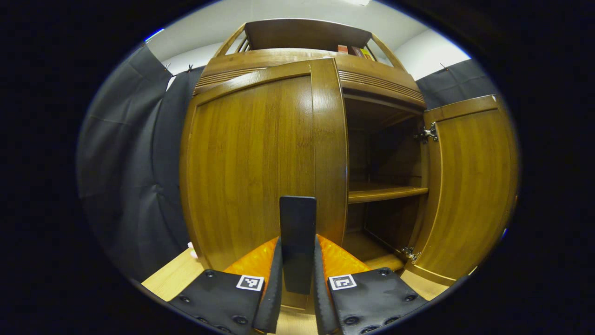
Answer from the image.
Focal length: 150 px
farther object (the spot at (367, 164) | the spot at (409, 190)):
spot at (367, 164)
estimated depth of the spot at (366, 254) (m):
0.396
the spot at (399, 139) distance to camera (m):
0.375
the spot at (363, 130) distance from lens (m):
0.551
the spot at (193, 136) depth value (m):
0.206
